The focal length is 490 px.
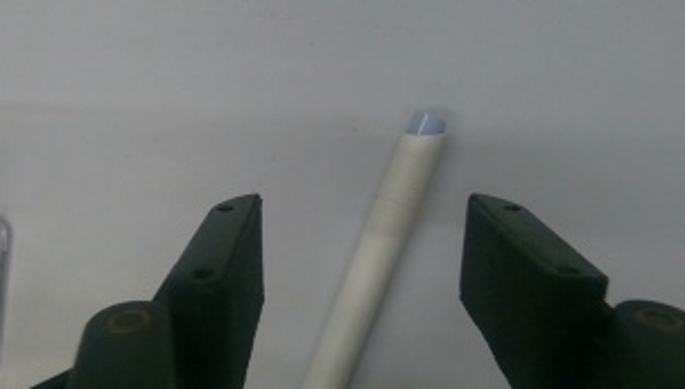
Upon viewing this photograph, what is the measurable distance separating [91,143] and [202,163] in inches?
1.66

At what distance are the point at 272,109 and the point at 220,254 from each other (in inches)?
3.68

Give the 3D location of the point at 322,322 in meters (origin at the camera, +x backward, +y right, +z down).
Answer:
(-0.156, -0.007, 0.041)

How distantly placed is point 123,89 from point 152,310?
12.4cm

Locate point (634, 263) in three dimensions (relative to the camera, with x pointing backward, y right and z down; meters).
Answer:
(-0.147, 0.084, 0.020)

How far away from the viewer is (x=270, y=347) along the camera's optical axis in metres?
0.157

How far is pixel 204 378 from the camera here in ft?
0.229

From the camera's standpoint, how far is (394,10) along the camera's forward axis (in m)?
0.159

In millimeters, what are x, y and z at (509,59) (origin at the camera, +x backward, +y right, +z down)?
(-155, 51, -41)

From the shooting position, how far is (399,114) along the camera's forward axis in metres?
0.157

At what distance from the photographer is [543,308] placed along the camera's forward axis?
0.242 feet

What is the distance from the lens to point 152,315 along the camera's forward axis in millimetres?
67

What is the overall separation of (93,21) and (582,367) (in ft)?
0.590

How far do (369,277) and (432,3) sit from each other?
0.289 feet

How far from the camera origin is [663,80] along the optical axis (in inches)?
5.88

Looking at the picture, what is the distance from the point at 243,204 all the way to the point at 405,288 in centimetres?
7.4

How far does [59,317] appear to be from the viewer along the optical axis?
6.50 inches

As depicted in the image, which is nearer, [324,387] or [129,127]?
[324,387]

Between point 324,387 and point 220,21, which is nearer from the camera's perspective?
point 324,387

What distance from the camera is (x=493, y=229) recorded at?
0.090 m
